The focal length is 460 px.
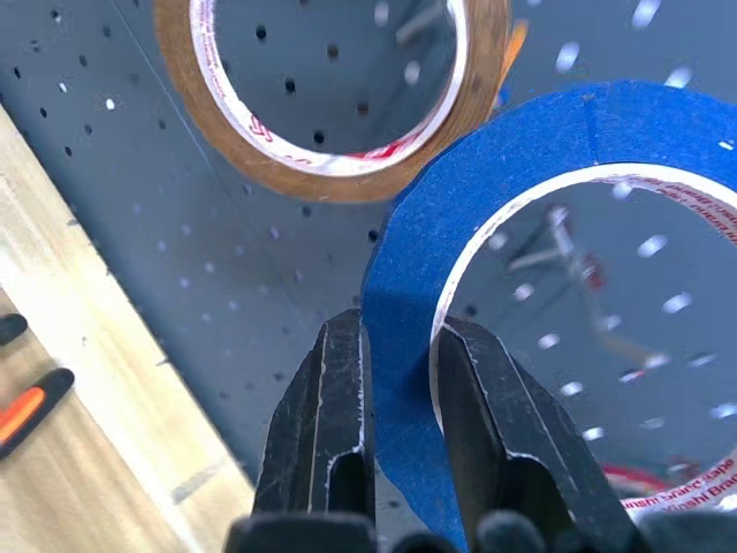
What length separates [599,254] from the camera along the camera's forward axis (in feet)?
0.612

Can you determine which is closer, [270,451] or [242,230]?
[270,451]

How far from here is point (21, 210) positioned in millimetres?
260

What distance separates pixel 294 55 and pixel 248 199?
0.077m

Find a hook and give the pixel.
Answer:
(565, 241)

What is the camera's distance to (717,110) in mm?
94

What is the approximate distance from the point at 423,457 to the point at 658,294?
139mm

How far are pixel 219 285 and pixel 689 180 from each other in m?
0.238

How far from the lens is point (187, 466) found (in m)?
0.283

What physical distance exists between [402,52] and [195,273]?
0.576 ft

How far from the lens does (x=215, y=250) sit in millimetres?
265

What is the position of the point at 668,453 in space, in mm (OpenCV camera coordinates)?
(143, 83, 210)

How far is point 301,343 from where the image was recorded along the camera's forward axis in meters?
0.269

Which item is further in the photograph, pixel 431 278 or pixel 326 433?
pixel 431 278

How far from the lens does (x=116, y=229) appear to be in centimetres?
28.4

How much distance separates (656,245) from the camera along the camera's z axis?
0.178m

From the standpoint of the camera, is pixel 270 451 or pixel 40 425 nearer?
pixel 270 451

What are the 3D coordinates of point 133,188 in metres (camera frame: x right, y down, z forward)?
(-0.136, -0.052, 0.268)
